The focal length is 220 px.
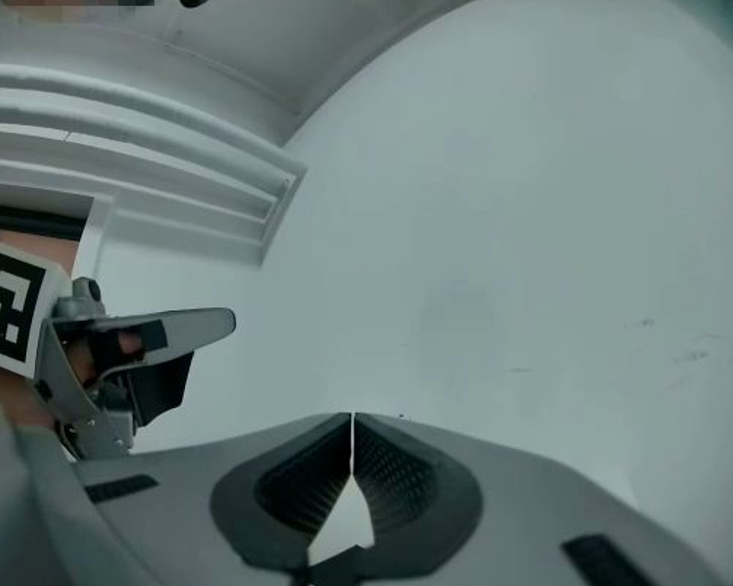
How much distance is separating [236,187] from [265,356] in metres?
0.961

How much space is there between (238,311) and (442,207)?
107.1 cm

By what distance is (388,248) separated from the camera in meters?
0.641

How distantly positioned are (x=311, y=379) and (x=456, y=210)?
74.0 centimetres

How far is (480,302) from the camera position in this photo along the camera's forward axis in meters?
0.457

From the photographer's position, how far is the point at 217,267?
3.407 ft

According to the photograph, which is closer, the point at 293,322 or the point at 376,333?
the point at 376,333

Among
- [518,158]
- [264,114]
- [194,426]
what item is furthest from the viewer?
[264,114]

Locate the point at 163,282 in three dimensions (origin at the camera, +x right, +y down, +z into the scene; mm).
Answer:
(-962, -66, 816)

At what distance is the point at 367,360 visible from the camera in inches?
24.70

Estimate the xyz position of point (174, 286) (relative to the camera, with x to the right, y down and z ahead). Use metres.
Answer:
(-0.927, -0.044, 0.851)

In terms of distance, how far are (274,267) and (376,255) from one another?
0.659 meters

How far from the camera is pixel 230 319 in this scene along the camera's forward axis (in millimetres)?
156

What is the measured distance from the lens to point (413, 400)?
0.517 m

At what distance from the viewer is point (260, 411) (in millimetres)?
994

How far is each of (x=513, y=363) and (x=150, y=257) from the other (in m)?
1.428

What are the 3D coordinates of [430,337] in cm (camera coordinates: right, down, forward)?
(15.7, 10.7, 51.9)

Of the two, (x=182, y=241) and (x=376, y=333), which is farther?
(x=182, y=241)

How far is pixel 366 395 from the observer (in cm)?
60.9

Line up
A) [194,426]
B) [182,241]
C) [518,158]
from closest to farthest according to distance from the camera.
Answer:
[518,158]
[194,426]
[182,241]

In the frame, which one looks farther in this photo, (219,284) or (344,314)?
(219,284)

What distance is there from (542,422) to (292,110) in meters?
2.366

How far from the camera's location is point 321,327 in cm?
78.1
